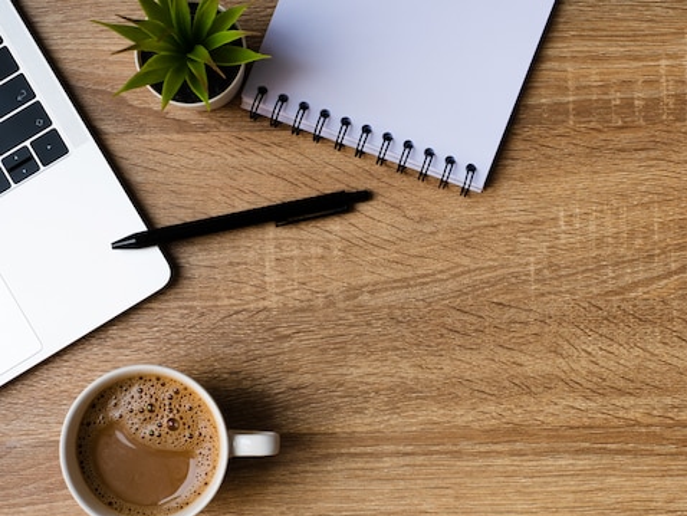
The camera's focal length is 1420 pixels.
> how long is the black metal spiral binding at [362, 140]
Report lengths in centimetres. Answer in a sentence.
The length of the black metal spiral binding at [362, 140] is about 12.6 cm.
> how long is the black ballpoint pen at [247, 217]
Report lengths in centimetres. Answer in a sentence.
The length of the black ballpoint pen at [247, 217] is about 14.2 cm.
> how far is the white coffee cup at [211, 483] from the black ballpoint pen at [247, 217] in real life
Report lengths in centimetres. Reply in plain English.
Straight-line distance, the black ballpoint pen at [247, 217] to the white coffee cup at [211, 483]: 14.4 cm.
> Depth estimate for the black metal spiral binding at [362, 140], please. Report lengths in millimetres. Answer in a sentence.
The distance from the camera to the black metal spiral binding at [362, 140] is 769 mm.
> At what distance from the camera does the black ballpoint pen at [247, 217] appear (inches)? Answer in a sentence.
The depth of the black ballpoint pen at [247, 217] is 30.0 in.
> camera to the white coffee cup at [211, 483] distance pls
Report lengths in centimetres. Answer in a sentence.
From where the picture was taken, the white coffee cup at [211, 483] is about 72.9 cm away.
